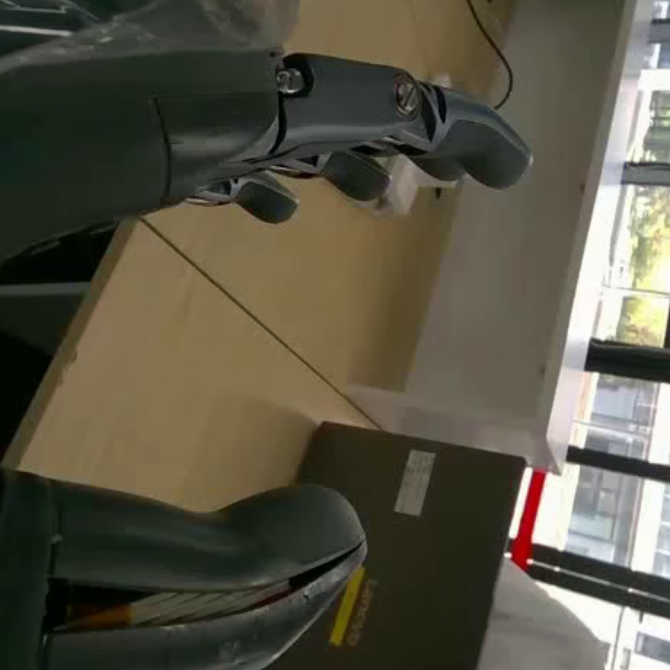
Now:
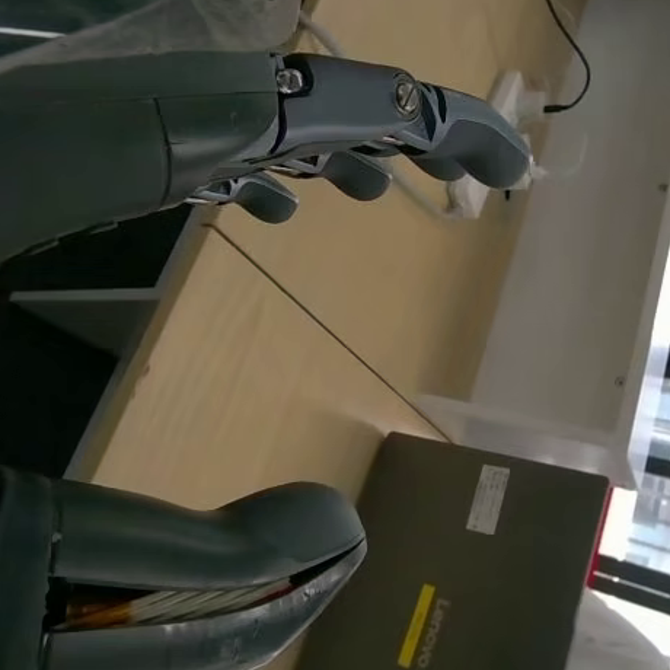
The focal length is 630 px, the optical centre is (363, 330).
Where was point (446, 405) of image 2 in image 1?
[378, 396]
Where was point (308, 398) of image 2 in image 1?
[239, 388]
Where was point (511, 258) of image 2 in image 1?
[443, 255]
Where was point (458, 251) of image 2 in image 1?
[389, 247]
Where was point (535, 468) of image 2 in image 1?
[458, 452]
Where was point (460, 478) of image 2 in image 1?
[391, 464]
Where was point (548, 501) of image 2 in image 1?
[470, 483]
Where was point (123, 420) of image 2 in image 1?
[49, 407]
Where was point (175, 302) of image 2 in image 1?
[100, 295]
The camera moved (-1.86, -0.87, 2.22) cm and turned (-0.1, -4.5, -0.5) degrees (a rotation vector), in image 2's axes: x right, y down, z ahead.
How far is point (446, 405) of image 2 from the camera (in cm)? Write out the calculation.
Match in image 1: (378, 396)
Lens distortion: small
Without the rotation = (378, 396) rotated by (0.1, 4.5, 0.5) degrees = (427, 396)
Shift in x = 427 - 446 = -19 px
Pixels from centre = 427 - 363 = 64 px
Depth = (focal length · move right - pixels from centre · move ahead) / shift = (630 · (-1.86) - 64 · 2.22) / (-19) = (-1171.8 - 142.08) / (-19) = -1313.88 / (-19) = 69.2 cm
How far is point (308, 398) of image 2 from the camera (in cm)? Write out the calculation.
Match in image 1: (239, 388)
Lens distortion: small
Without the rotation = (239, 388) rotated by (0.1, 4.5, 0.5) degrees = (289, 385)
Shift in x = 289 - 308 = -19 px
Pixels from centre = 289 - 363 = -74 px
Depth = (focal length · move right - pixels from centre · move ahead) / shift = (630 · (-1.86) - (-74) · 2.22) / (-19) = (-1171.8 - (-164.28)) / (-19) = -1007.52 / (-19) = 53.0 cm
